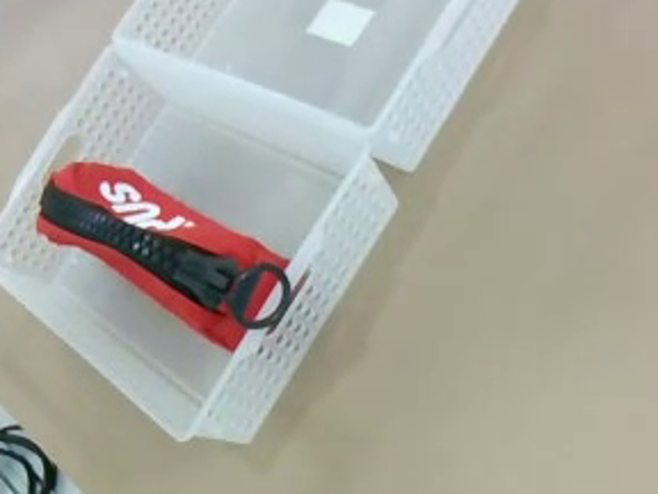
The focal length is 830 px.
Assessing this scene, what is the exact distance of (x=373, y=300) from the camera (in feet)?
1.76

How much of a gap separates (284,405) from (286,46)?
29.6 cm

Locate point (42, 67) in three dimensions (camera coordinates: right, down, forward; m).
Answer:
(-0.300, -0.194, 0.832)

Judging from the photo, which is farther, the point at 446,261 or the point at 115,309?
the point at 115,309

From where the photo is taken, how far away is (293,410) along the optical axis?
53.1 cm

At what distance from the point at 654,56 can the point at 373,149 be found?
19.7 centimetres

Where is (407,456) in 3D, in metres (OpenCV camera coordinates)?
(0.048, 0.124, 0.482)

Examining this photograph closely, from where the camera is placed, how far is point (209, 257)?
19.66 inches

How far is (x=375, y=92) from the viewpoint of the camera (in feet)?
1.97

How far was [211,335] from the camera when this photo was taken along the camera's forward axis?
0.54 m

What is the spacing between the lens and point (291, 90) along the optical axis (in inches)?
25.36

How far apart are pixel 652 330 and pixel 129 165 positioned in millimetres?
452

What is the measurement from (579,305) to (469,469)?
4.51 inches

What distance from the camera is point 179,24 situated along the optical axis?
2.285 ft

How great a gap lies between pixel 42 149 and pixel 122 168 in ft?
0.24

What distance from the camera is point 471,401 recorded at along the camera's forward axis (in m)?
0.48

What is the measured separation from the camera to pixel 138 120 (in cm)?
69.8

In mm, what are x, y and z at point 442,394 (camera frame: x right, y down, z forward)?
(68, 87, 489)

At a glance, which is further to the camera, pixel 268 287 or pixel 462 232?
pixel 462 232

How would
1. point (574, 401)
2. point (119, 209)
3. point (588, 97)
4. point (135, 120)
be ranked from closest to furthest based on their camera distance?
point (574, 401), point (588, 97), point (119, 209), point (135, 120)

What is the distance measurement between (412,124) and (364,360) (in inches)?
6.02

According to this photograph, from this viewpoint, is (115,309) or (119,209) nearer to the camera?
(119,209)

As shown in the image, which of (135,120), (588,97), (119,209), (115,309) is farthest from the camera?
(135,120)
